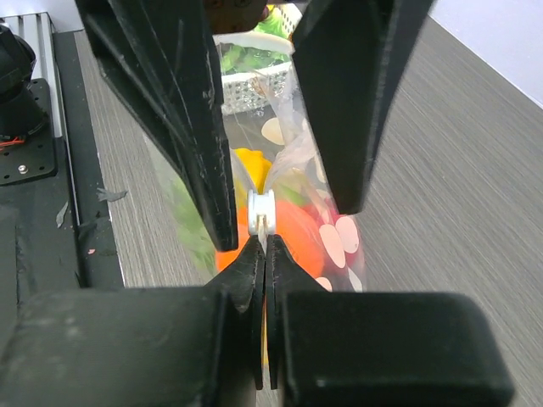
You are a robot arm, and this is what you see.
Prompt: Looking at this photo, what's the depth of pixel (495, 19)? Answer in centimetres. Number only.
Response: 59.6

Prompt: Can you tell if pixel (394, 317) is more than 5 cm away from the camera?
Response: No

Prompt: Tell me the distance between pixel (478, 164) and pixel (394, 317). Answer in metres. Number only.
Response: 0.540

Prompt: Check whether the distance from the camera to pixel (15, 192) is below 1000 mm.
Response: Yes

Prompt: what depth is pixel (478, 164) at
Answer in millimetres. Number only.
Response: 484

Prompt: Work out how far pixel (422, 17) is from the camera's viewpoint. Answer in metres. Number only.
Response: 0.090

